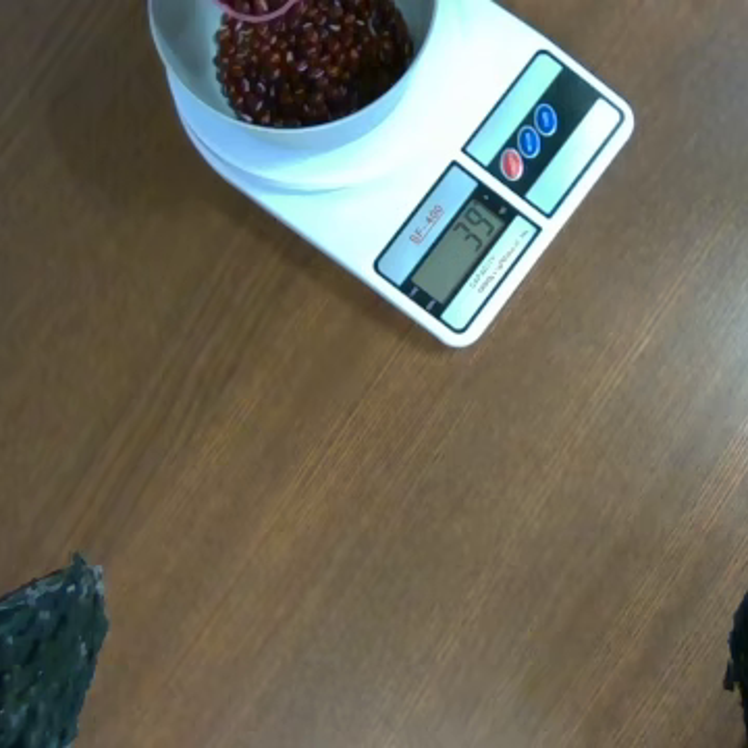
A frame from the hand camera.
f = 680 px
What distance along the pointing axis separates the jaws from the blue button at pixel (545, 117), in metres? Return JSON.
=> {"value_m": 0.290}
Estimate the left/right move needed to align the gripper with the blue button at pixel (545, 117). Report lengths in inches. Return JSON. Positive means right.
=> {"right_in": 2.3}
